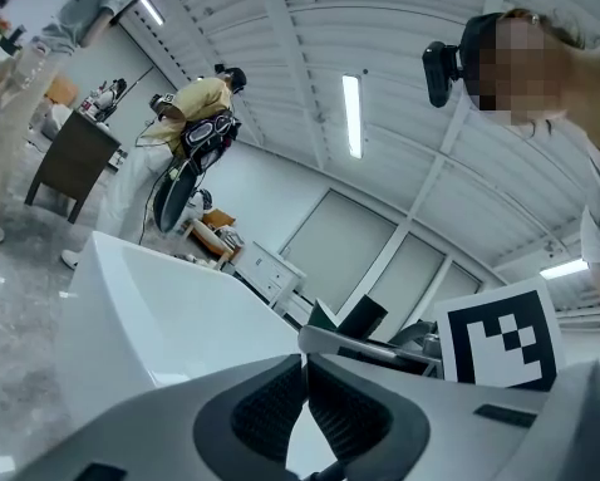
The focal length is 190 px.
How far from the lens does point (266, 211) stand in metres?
4.05

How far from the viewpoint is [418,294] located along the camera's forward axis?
9.181ft

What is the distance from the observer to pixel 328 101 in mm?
2411

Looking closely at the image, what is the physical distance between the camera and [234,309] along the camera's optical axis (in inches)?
35.04

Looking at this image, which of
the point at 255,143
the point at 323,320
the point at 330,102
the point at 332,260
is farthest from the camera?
the point at 255,143

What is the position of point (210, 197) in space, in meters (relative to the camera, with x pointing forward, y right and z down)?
(3.833, -1.908, -0.938)

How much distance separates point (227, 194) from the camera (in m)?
4.48

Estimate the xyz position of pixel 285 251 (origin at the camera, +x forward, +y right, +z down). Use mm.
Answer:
(3586, -276, 214)

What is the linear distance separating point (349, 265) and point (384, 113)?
2.41 m

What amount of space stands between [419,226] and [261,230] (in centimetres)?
308.4

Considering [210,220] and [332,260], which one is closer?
[332,260]

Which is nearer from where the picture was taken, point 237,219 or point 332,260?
point 332,260

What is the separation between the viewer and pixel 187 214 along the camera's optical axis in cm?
336.0

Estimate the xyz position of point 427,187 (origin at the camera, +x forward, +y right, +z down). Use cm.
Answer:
(231.8, 175.3, -76.7)

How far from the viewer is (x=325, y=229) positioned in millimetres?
3652

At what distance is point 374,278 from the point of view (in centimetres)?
304.3

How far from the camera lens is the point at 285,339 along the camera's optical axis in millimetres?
797

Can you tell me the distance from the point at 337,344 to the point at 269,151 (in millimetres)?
5104

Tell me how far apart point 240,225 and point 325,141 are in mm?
2445

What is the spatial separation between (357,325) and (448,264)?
11.847 feet

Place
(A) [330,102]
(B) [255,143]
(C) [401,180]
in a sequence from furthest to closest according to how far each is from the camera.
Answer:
(B) [255,143], (C) [401,180], (A) [330,102]

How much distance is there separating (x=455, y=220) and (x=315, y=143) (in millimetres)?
2660

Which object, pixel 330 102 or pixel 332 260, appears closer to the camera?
pixel 330 102
